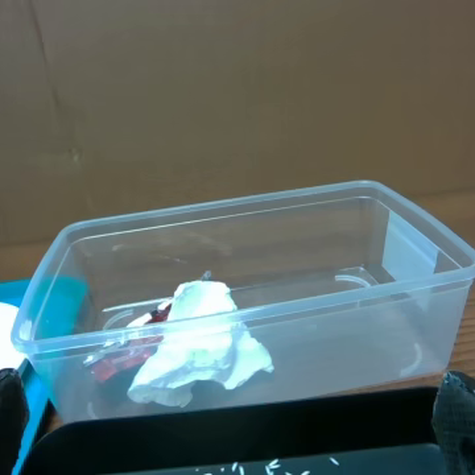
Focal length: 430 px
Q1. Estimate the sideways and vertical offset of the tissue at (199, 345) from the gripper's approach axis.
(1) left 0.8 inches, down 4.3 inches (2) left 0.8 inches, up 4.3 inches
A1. (1) left 0.8 inches, down 4.3 inches

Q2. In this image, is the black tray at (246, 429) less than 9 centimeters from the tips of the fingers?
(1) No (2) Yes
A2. (1) No

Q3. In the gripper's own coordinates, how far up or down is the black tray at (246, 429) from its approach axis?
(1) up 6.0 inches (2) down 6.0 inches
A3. (2) down 6.0 inches

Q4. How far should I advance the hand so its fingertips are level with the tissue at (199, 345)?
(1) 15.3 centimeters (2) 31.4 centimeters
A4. (1) 15.3 centimeters

